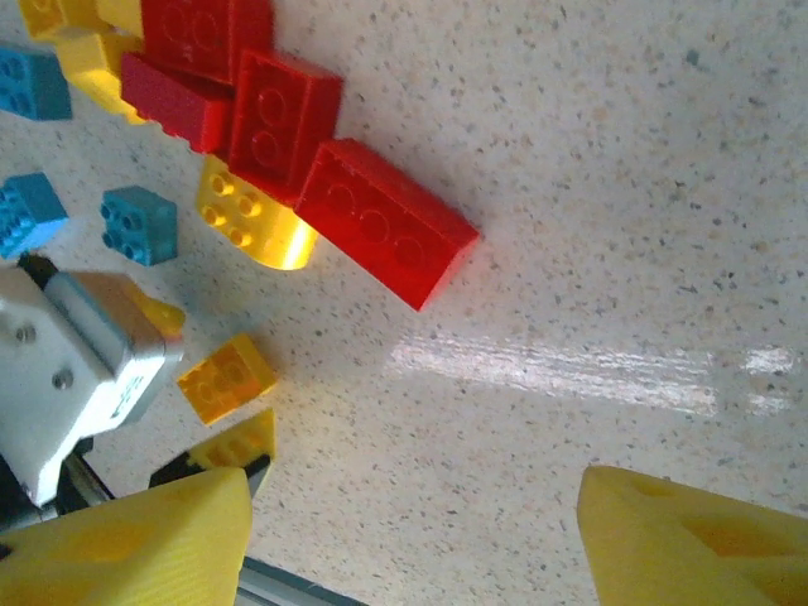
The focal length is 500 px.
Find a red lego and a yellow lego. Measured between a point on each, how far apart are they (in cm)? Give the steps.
Red lego: pixel (385, 221), depth ≈ 17.6 cm
Yellow lego: pixel (259, 226), depth ≈ 20.9 cm
Offset across the image ≈ 5.5 cm
Depth offset = 20.9 − 17.6 = 3.3 cm
Total distance = √(offset across the image² + depth offset²) = √(5.5² + 3.3²) = 6.4 cm
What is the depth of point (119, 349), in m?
0.149
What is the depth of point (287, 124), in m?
0.181
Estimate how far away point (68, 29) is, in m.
0.217
